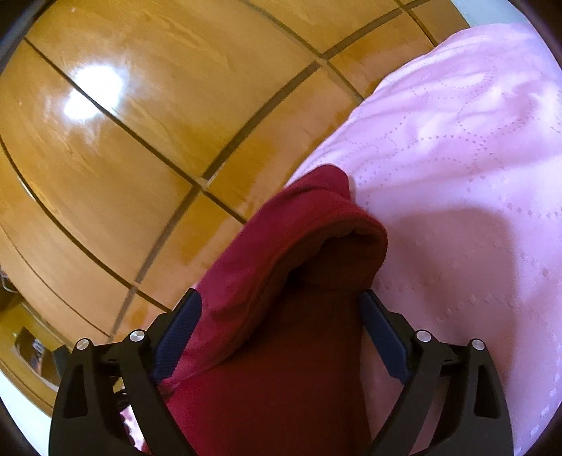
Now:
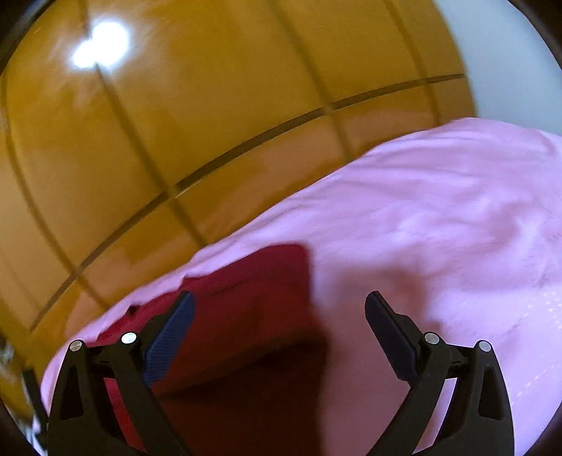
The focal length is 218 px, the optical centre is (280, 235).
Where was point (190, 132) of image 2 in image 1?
[201, 124]
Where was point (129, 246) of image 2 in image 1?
[177, 245]
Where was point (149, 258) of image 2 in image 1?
[199, 251]
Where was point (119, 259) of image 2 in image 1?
[172, 261]
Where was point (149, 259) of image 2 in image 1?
[199, 252]
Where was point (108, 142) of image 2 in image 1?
[129, 160]
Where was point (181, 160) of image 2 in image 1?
[201, 151]
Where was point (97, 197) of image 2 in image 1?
[135, 211]
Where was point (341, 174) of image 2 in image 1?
[357, 114]
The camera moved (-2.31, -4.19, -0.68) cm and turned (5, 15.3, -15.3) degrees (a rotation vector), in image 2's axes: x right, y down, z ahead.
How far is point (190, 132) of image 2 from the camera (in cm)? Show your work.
Same point in image 1: (201, 124)
Lens distortion: too large to triangulate
Depth by eye ≈ 33.7 cm
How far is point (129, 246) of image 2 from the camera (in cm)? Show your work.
Same point in image 1: (177, 245)
Lens distortion: too large to triangulate
Depth by eye ≈ 38.7 cm
